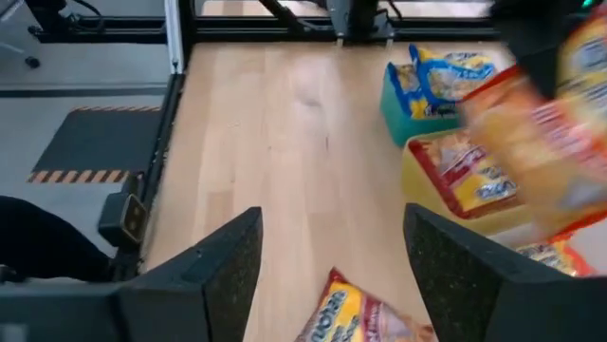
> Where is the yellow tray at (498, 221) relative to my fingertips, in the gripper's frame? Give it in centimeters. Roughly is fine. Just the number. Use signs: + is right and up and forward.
20, -11, 19
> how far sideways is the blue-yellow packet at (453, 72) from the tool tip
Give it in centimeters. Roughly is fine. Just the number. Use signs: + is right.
20
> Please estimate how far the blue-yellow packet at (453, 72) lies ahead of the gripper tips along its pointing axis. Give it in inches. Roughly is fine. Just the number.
14
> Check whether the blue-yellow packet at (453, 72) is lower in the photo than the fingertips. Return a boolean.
False
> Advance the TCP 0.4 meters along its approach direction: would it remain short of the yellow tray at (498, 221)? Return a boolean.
False
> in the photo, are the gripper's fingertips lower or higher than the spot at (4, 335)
Higher
